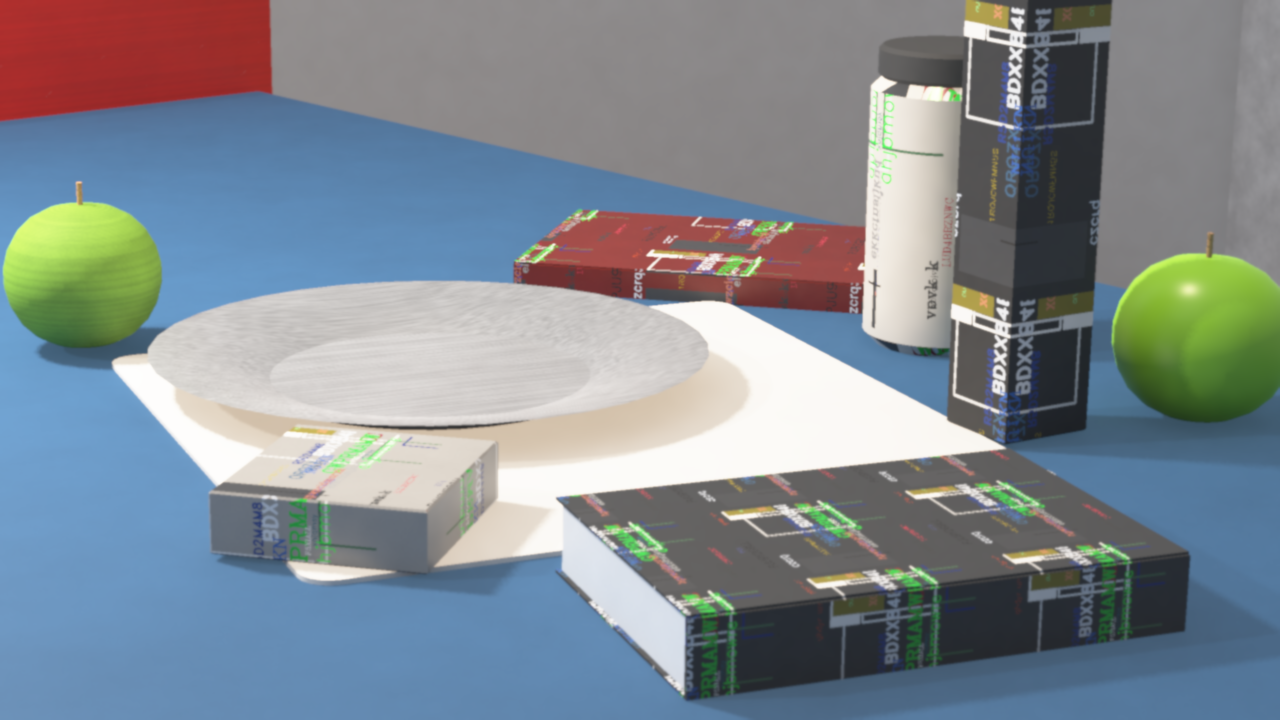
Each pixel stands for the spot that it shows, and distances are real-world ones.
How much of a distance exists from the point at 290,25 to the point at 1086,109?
3.162m

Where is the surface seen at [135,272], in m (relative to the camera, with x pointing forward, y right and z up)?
(1.133, -0.224, 0.039)

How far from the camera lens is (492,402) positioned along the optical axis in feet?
3.491

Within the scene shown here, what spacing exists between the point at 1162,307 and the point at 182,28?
3.161 ft

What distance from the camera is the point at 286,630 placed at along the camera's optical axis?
82.7 cm

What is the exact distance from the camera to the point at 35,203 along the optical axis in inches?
57.89

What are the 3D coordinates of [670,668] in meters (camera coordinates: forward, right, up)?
(0.791, 0.009, -0.096)

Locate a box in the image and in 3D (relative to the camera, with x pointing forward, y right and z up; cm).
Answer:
[355, 499], at (87.7, -9.8, -4.8)

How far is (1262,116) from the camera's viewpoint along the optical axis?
15.393 ft

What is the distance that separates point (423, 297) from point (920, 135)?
0.809ft

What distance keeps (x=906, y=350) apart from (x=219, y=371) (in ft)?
1.027

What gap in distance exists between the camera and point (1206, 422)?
41.78 inches

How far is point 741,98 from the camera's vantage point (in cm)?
438.2

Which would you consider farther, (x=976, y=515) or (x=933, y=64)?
(x=933, y=64)

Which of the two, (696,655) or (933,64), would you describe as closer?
(696,655)

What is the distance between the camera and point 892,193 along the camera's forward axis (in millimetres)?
1152

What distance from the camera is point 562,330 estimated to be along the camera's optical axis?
1.164 meters

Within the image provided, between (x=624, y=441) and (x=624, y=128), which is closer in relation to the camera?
(x=624, y=441)
